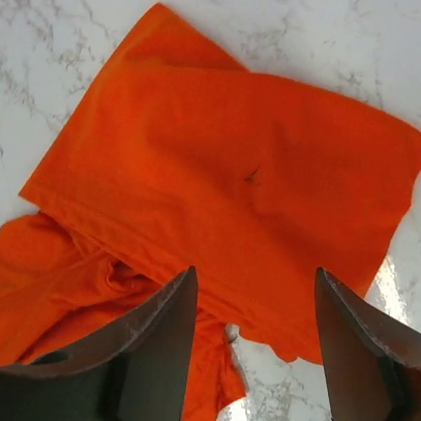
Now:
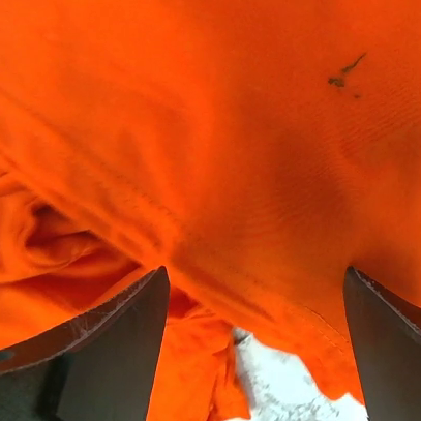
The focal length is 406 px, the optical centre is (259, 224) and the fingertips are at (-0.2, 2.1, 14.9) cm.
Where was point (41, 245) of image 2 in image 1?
[117, 281]
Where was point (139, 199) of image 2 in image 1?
[163, 252]
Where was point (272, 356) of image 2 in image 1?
[254, 349]
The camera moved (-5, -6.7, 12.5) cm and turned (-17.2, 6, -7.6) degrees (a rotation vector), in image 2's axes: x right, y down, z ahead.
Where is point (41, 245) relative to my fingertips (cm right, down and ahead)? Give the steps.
In image 1: (117, 281)
Lens distortion: small
Without the rotation = (117, 281) rotated by (17.2, -6, 7.6) degrees = (67, 135)
Shift in y = 135 − 245 = -110 px
Pixels from centre = 135 − 224 = -89 px
Depth = (focal length × move down − pixels from centre × move ahead) ÷ shift = (406 × (-6.7) − (-89) × 12.5) ÷ (-110) = (-2720.2 − (-1112.5)) ÷ (-110) = -1607.7 ÷ (-110) = 14.6 cm
Right of the camera = (x − centre x) × depth ÷ focal length = (41 − 259) × 14.6 ÷ 406 = -7.8 cm
Down from the camera = (y − centre y) × depth ÷ focal length = (245 − 224) × 14.6 ÷ 406 = 0.8 cm
From the fingertips = (right, down, depth) − fingertips = (-7.8, 0.8, 14.6) − (-0.2, 2.1, 14.9) = (-7.6, -1.3, -0.3) cm
If I closed now, would that point be between the fingertips? no
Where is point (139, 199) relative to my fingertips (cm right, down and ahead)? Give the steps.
In image 1: (163, 252)
Lens distortion: small
Without the rotation = (163, 252) rotated by (17.2, -6, 7.6) degrees = (118, 111)
Shift in y = 111 − 199 = -88 px
Pixels from centre = 111 − 224 = -113 px
Depth = (focal length × move down − pixels from centre × move ahead) ÷ shift = (406 × (-6.7) − (-113) × 12.5) ÷ (-88) = (-2720.2 − (-1412.5)) ÷ (-88) = -1307.7 ÷ (-88) = 14.9 cm
Right of the camera = (x − centre x) × depth ÷ focal length = (139 − 259) × 14.9 ÷ 406 = -4.4 cm
Down from the camera = (y − centre y) × depth ÷ focal length = (199 − 224) × 14.9 ÷ 406 = -0.9 cm
From the fingertips = (right, down, depth) − fingertips = (-4.4, -0.9, 14.9) − (-0.2, 2.1, 14.9) = (-4.2, -3.0, 0.0) cm
If I closed now, would that point be between the fingertips? no
